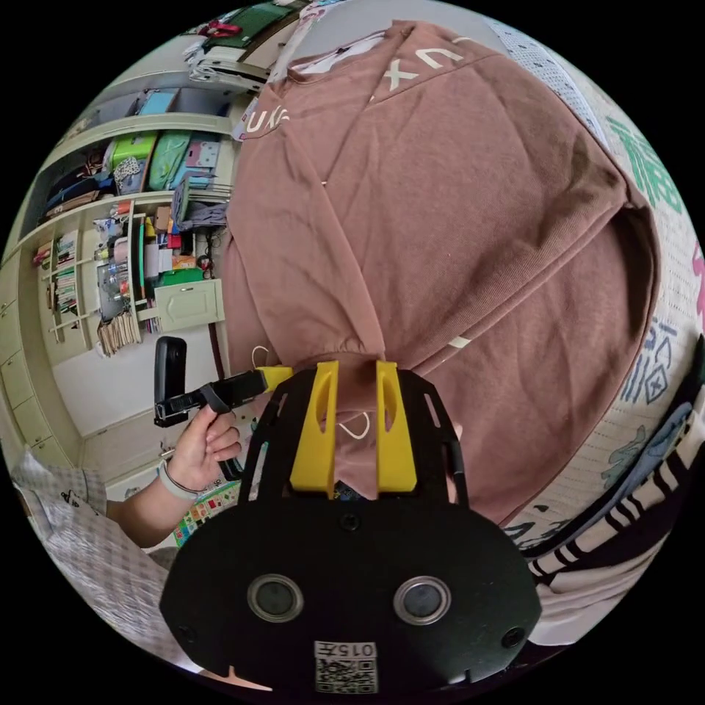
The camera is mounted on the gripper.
Now determine: the point at [200, 380] or the point at [514, 438], which is farther from the camera?
Answer: The point at [200, 380] lies farther out.
From this vantage point, how far off is the point at [401, 178]? Use centimeters.
Answer: Approximately 11.7 cm.
What's the depth of the point at [395, 344] in this frame? Use centimeters.
Answer: Estimated at 16.4 cm.
For this image, determine the depth of the point at [396, 443]. Use centimeters.
Answer: It's about 7.5 cm away.
Need depth of the point at [222, 504] from the camera. Use centimeters.
Answer: I'd estimate 91.4 cm.
How far do you reckon the point at [200, 380] is from the point at [395, 344]? Use centimeters.
Answer: It comes to 252.3 cm.
What's the z-distance of the point at [354, 449] from the camera? Use centimeters.
Answer: Close to 22.9 cm.
Measure how far the point at [401, 178] and the point at [354, 449] are from each other. Use centimeters.
Answer: ~26.8 cm
